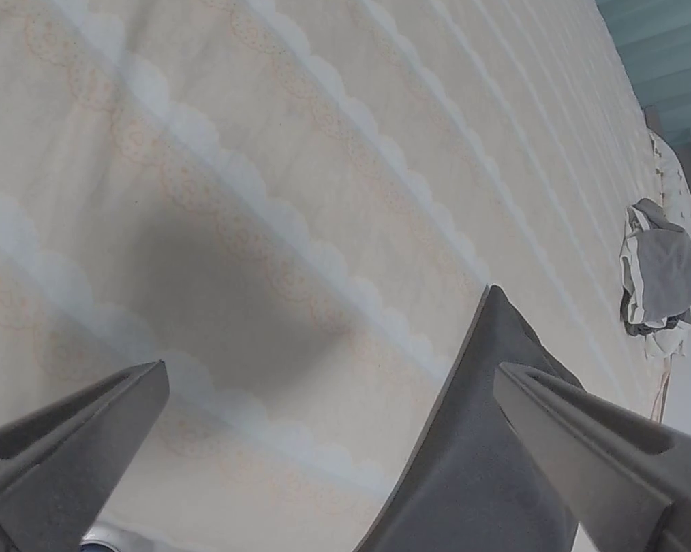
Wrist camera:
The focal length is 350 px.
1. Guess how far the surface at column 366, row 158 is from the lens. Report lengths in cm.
18.2 cm
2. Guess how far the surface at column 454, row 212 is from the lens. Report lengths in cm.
23.0 cm
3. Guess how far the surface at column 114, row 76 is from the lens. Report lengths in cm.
10.4 cm
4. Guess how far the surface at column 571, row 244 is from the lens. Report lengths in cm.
37.3 cm
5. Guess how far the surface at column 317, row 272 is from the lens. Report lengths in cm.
16.5 cm
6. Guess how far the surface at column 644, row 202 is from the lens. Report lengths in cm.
66.8 cm
